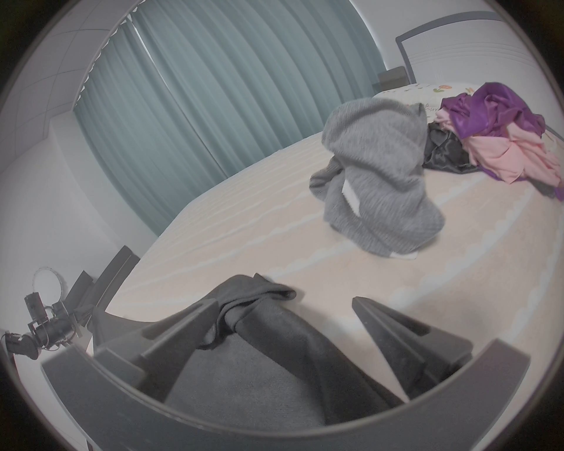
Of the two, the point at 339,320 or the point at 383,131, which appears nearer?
the point at 339,320

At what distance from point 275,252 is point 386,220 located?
0.14 metres

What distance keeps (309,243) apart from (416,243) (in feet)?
0.38

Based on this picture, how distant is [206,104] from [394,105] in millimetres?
1434

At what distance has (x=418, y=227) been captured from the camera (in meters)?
0.10

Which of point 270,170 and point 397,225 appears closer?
point 397,225

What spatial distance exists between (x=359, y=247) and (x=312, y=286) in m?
0.06

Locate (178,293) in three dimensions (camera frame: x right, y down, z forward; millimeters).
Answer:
(-194, 128, 239)

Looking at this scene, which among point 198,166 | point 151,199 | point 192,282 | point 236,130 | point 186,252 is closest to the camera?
point 192,282

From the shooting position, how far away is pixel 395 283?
0.338 ft

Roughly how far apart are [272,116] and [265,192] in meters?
1.02

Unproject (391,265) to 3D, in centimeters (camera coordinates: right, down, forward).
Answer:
(9.8, 3.5, 11.6)

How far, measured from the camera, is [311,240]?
190 mm

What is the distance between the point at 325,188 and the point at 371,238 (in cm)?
13.4

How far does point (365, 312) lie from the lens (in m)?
0.07

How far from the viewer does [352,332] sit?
9.0 centimetres

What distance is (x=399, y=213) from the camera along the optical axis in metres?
0.11

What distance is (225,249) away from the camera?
0.903ft

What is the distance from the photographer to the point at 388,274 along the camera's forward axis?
0.367 feet

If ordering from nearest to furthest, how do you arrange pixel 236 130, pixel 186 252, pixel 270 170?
pixel 186 252 → pixel 270 170 → pixel 236 130

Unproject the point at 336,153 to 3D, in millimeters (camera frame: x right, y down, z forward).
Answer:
(68, -89, 172)

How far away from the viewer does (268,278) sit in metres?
0.17
